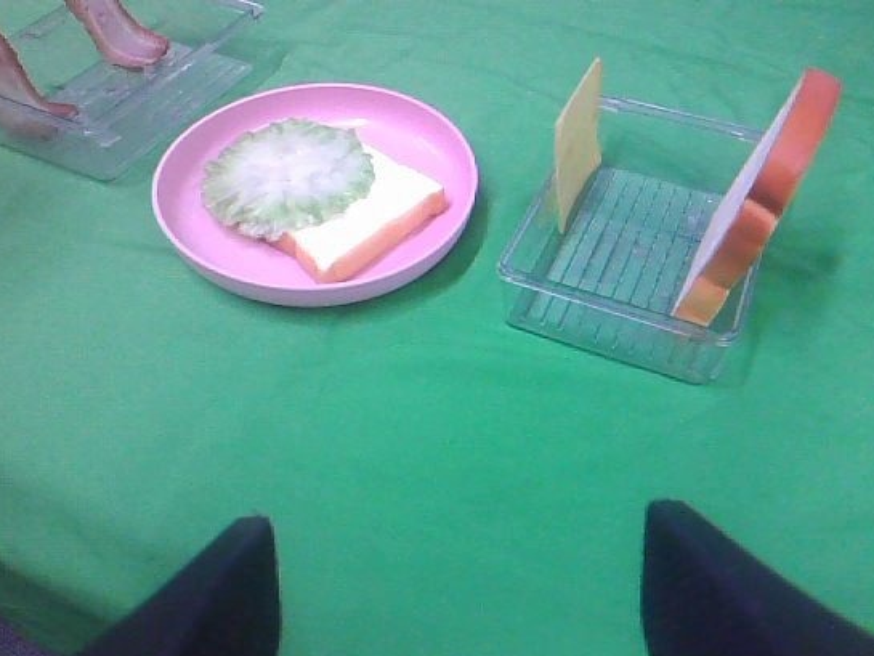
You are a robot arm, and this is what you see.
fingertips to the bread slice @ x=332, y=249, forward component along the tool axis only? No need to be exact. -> About 37 centimeters
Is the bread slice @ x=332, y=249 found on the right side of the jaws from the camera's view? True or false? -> False
